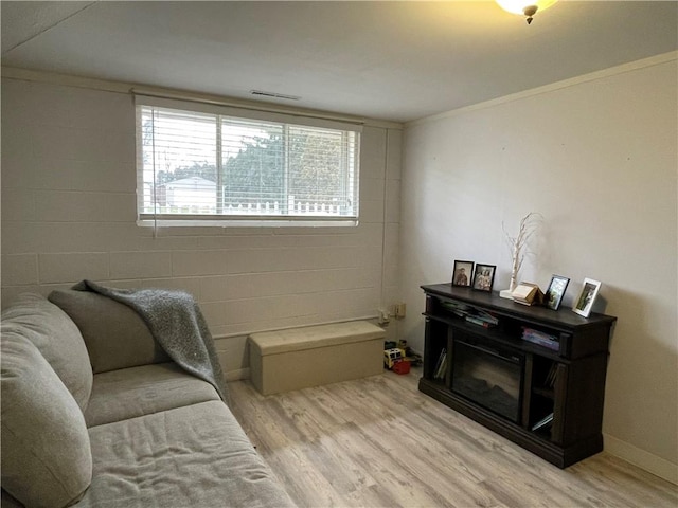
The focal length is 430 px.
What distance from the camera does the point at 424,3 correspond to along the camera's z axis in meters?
1.69

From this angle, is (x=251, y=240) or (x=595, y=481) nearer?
(x=595, y=481)

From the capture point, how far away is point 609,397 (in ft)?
8.30

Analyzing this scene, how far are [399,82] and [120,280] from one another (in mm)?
2308

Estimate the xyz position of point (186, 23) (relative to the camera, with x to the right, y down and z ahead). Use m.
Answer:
(-0.68, -1.02, 1.92)

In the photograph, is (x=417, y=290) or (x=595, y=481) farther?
(x=417, y=290)

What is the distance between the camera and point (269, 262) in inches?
138

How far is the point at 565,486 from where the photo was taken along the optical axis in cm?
221

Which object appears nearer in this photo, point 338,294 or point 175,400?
point 175,400

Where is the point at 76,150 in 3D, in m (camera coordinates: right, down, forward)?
(-1.71, -0.67, 2.82)

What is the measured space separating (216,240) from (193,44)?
147cm

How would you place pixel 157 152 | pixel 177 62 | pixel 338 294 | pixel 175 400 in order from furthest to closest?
pixel 338 294
pixel 157 152
pixel 177 62
pixel 175 400

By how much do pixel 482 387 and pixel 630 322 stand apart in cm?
97

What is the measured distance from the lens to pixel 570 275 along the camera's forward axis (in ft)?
8.93

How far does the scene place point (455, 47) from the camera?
83.8 inches

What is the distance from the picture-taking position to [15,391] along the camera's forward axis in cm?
124

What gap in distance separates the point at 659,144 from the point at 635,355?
3.78 ft

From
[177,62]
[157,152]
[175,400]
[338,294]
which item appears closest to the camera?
[175,400]

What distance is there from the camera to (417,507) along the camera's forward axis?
203 cm

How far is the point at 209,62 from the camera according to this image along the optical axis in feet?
8.03

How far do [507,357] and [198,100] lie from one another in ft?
8.97

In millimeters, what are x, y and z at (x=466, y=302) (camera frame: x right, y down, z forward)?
(860, 325, 2914)

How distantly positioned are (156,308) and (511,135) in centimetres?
264
